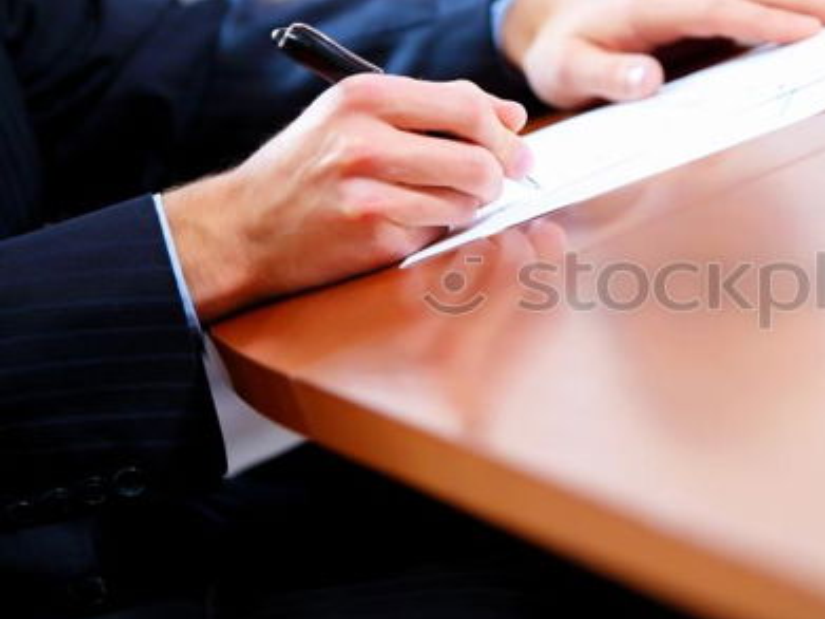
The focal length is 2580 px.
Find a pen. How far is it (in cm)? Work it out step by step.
Position in the image: (328, 58)
Edge pixels: (273, 30), (536, 180)
Apparent size = sqrt((536 - 273)^2 + (180 - 30)^2) = 303 px
True size ≈ 14.8 cm
Distance = focal length * true size / apparent size = 2580 * 14.8 / 303 = 126.0 cm
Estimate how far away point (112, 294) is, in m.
1.18
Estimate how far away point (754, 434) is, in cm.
87.5
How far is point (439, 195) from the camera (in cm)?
119.7
